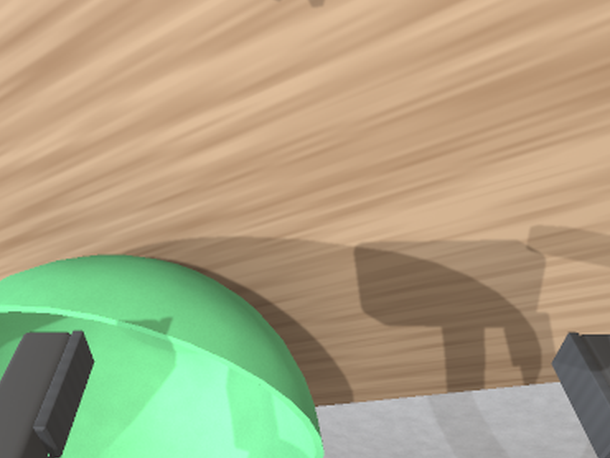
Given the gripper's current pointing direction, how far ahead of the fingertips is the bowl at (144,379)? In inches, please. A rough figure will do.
3

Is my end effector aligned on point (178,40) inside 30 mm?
No

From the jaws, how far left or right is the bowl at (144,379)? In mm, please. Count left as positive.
+82

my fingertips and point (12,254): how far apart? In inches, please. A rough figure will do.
7

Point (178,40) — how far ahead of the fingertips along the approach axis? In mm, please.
67

